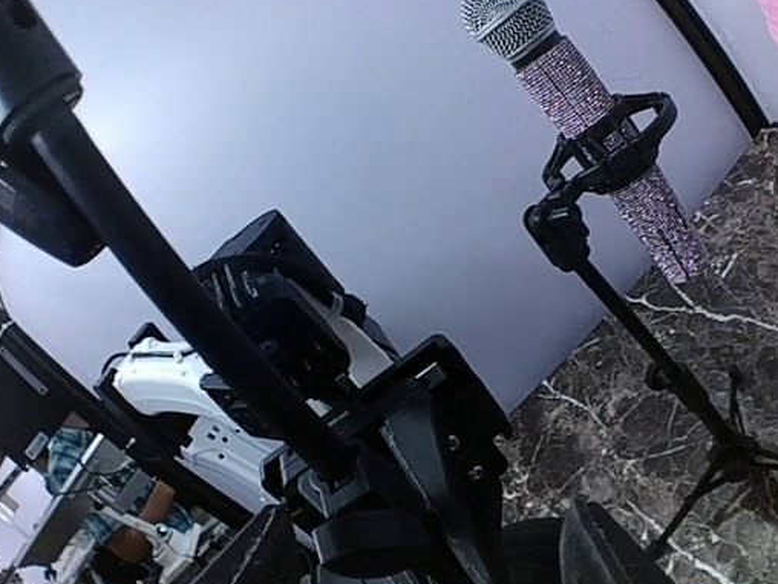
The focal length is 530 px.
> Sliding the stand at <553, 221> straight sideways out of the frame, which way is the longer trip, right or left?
Left.
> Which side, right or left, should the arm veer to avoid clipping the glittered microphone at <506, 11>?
Left.
